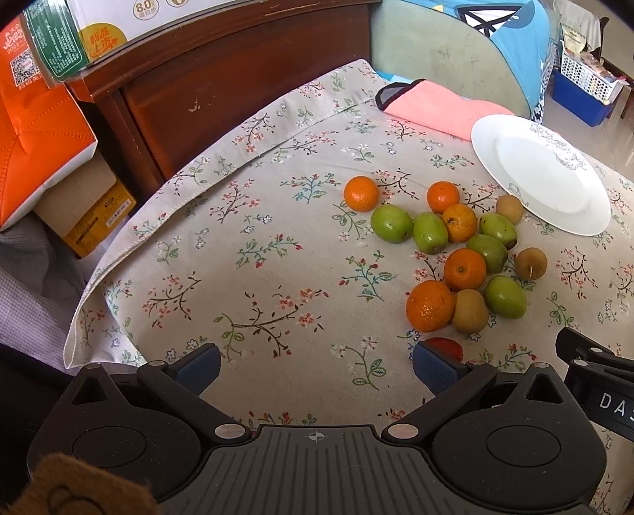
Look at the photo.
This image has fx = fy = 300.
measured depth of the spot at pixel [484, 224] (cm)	21.3
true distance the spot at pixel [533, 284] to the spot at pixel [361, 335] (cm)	15.0
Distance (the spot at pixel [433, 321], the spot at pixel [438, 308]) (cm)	1.0
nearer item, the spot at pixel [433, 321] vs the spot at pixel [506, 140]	spot at pixel [433, 321]
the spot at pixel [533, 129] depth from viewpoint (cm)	28.8
